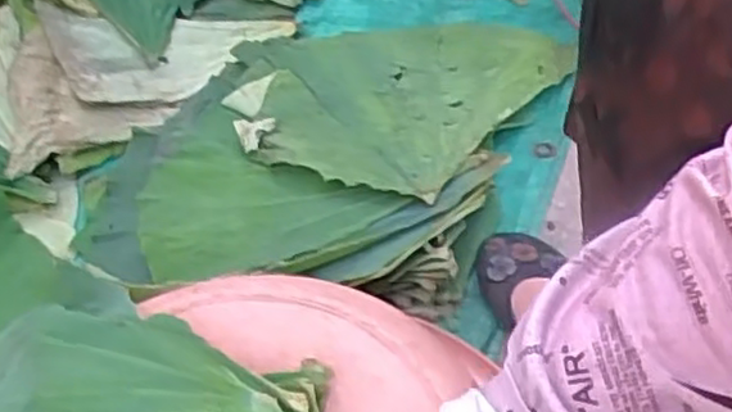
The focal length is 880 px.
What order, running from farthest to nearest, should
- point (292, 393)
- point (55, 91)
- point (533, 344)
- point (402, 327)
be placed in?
1. point (55, 91)
2. point (402, 327)
3. point (292, 393)
4. point (533, 344)

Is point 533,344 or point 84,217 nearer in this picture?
point 533,344

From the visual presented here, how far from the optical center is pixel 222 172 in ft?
2.977

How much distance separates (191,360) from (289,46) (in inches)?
20.52

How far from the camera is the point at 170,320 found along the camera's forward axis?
607 mm

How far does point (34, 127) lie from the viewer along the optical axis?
0.986m

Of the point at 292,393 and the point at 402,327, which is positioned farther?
the point at 402,327

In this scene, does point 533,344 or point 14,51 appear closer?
point 533,344

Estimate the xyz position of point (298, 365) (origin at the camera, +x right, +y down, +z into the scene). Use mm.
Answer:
(-44, 106, 593)

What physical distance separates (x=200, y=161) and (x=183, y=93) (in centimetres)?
14.4

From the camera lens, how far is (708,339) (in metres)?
0.316

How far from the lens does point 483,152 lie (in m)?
0.837

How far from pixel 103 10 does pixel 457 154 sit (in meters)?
0.474

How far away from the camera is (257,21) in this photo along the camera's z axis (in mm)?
1086

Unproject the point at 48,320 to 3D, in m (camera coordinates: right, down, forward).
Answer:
(-0.220, 0.079, 0.636)

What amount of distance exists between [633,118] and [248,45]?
692 millimetres

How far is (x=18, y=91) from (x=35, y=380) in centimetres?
48.2

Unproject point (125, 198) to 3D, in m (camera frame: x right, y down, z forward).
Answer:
(-0.244, -0.008, 0.922)

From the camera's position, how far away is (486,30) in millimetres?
1046

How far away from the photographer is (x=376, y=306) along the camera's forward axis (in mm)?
623

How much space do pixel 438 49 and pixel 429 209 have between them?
30.6cm

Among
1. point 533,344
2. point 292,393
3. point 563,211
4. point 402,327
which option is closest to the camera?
point 533,344

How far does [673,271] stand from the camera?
12.64 inches
